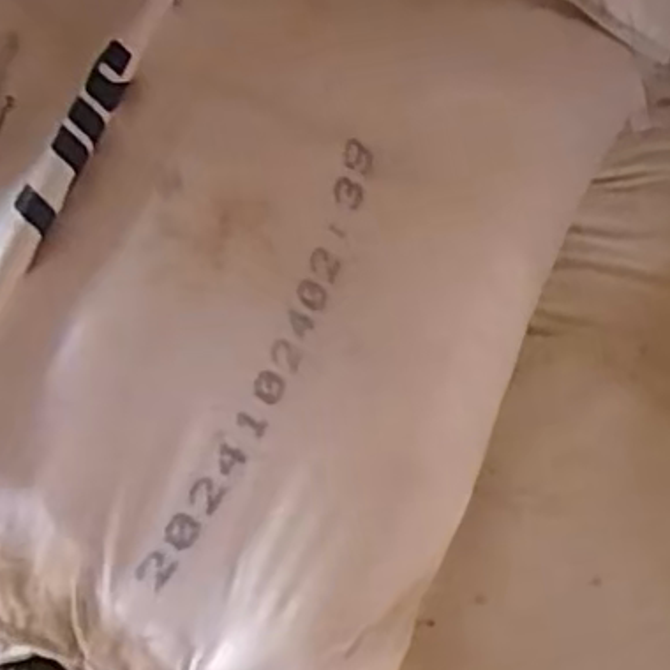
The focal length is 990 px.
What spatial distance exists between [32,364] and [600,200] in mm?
541

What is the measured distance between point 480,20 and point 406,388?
351 millimetres

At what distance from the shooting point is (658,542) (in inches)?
35.36

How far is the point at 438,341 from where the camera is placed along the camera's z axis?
86.6cm

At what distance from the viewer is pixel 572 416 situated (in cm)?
92.8

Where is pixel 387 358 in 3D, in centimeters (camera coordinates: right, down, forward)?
(4.8, 1.9, 86.4)

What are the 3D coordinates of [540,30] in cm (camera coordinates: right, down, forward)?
(19.3, -28.8, 89.1)

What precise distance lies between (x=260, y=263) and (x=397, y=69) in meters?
0.21

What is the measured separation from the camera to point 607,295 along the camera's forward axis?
95.1cm

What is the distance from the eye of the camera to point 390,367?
86.5 centimetres

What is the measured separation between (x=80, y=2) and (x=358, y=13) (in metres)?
0.27

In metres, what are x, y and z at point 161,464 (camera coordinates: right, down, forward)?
(-0.136, 0.102, 0.863)

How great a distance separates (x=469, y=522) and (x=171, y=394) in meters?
0.29

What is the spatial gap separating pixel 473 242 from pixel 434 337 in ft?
0.30

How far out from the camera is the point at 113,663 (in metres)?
0.90

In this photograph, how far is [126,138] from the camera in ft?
2.90

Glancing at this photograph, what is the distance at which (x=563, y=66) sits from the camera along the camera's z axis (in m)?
0.87

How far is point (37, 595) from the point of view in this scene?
34.63 inches
